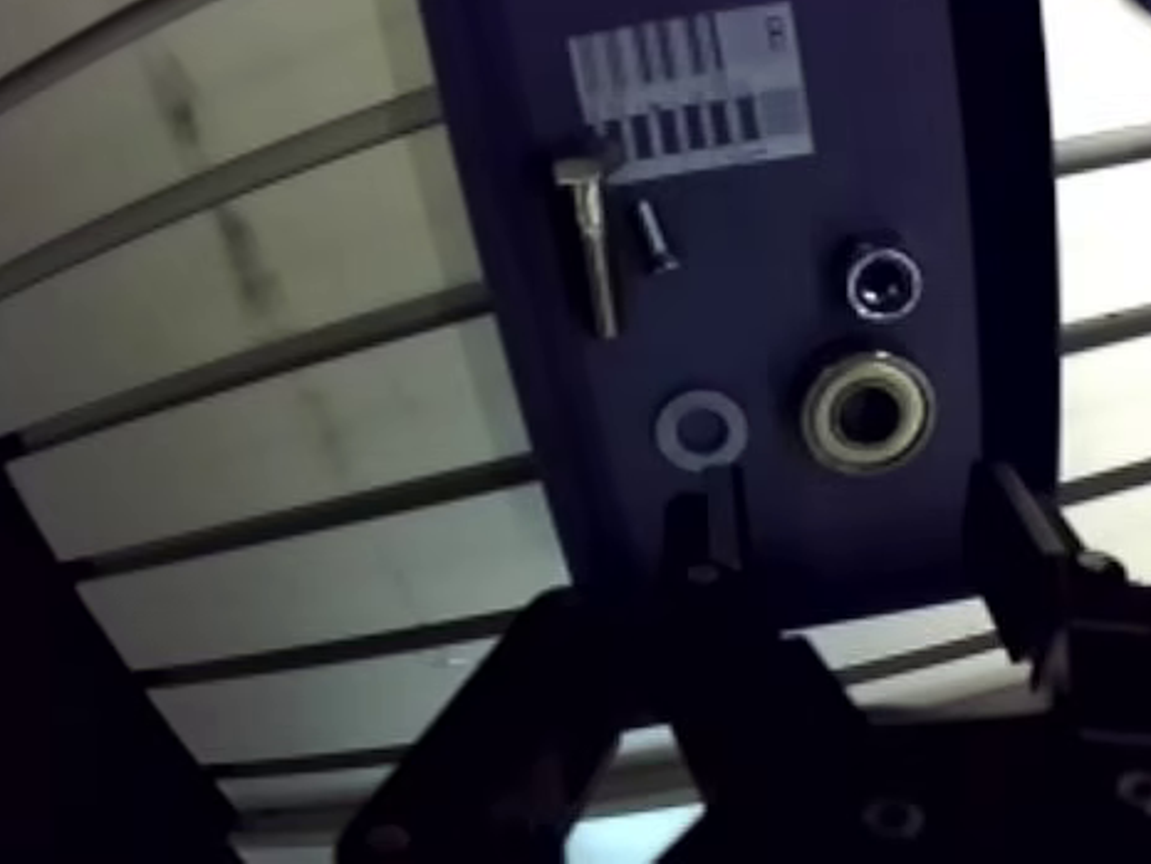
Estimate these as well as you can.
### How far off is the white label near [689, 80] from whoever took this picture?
approx. 20.4 centimeters

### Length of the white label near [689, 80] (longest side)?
approx. 5.0 centimeters

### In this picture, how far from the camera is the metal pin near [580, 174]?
approx. 19.6 centimeters

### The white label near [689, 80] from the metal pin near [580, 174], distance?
approx. 3.4 centimeters

